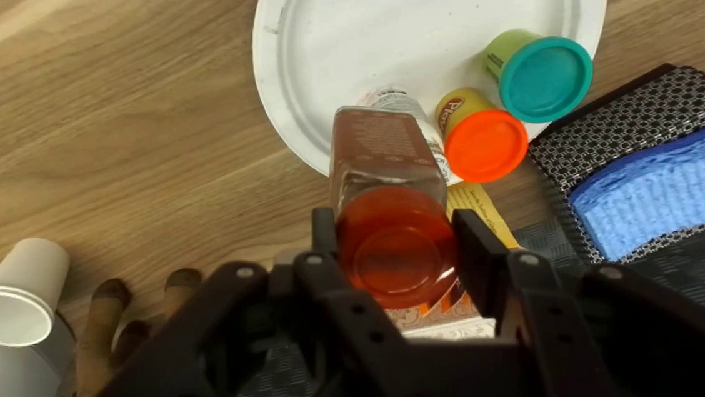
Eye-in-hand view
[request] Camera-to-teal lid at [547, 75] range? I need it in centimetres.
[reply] 27 cm
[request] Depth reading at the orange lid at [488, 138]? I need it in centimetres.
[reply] 29 cm
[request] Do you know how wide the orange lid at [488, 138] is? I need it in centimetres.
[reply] 5 cm
